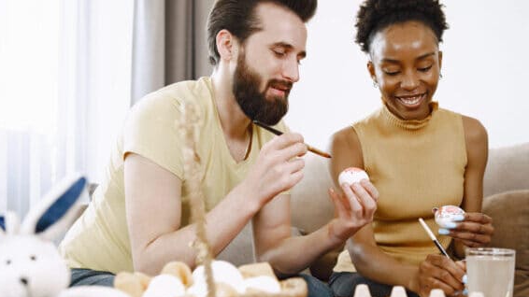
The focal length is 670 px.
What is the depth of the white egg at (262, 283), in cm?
68.9
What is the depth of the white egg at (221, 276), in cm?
71.4
